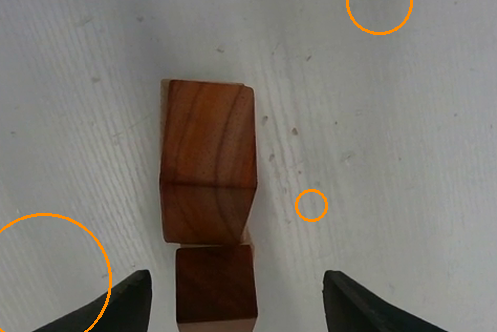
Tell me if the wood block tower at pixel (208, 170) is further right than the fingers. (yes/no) No
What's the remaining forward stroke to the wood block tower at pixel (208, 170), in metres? 0.014 m
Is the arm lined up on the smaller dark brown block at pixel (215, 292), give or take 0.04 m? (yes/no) Yes
